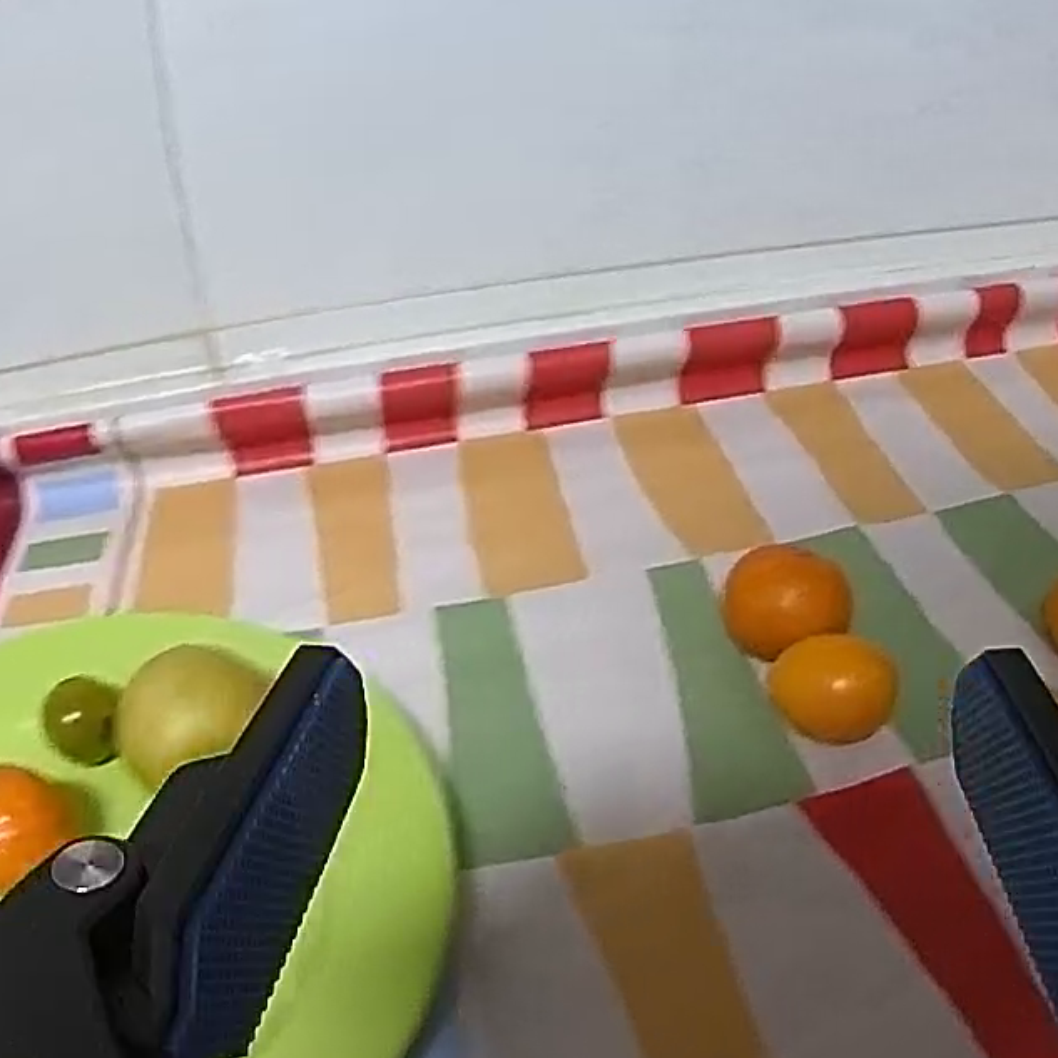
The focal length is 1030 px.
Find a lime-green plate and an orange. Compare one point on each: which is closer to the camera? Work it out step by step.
Lime-green plate: pixel (368, 955), depth ≈ 21.7 cm
Orange: pixel (786, 592), depth ≈ 31.4 cm
Compare the depths: 21.7 < 31.4
Answer: lime-green plate
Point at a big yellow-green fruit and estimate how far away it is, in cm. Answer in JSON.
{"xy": [191, 697], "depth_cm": 25.0}
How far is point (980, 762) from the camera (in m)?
0.11
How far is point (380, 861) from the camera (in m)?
0.24
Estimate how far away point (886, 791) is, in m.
0.28
